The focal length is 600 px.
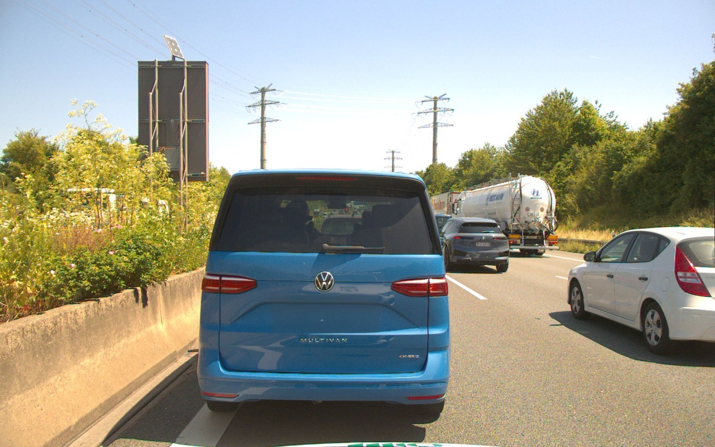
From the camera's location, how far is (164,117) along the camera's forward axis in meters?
10.9

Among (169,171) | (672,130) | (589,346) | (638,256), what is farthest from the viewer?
(672,130)

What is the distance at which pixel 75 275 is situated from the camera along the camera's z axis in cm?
488

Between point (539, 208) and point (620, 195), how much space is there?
17846 mm

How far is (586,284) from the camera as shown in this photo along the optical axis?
9.61 m

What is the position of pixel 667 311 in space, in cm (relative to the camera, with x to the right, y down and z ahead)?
(359, 104, 710)

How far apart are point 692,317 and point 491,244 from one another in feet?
39.4

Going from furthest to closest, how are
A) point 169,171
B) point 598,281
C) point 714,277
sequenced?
point 169,171
point 598,281
point 714,277

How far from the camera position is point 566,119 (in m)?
65.6

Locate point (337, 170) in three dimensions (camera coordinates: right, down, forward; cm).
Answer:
(-21, -38, 480)

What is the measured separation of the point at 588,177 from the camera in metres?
53.6

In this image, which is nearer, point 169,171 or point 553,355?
point 553,355

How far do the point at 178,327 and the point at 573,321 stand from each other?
19.8ft

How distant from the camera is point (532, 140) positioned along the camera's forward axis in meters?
67.0

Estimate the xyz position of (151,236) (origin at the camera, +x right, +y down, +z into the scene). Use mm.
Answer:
(-2232, 165, 6343)

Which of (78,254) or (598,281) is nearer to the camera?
(78,254)

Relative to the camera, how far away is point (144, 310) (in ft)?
20.1

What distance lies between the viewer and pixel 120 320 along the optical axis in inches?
219

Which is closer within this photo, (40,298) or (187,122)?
(40,298)

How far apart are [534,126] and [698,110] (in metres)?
30.3

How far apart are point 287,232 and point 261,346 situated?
0.76 meters

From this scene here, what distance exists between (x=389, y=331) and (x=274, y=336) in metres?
0.78

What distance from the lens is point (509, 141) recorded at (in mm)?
75447
